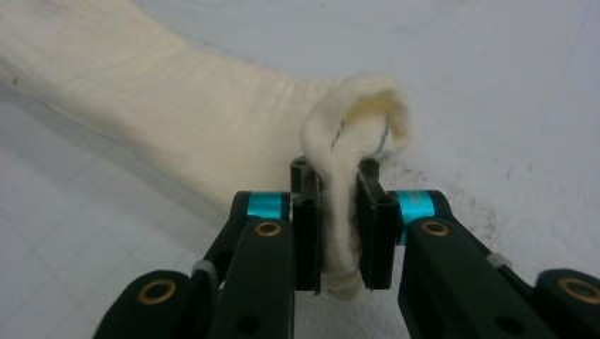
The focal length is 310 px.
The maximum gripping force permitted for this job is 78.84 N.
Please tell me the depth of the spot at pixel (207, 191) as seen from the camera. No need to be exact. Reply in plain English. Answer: Somewhere near 12 centimetres.
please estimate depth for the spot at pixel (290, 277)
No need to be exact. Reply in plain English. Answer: Roughly 6 centimetres from the viewpoint.
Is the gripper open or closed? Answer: The gripper is closed on a fold of cloth.
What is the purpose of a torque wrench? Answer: A torque wrench is used to tighten a fastener to a specified torque.
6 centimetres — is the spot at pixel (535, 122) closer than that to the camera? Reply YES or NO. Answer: NO
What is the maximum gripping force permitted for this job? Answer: The maximum permitted gripping force is 78.84 N.
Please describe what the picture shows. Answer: A black gripper with blue bands on its fingers pinches a fold of cream-coloured cloth above a pale surface marked with faint lines.
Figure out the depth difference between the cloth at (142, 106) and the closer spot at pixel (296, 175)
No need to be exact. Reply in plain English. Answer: Roughly 5 centimetres.
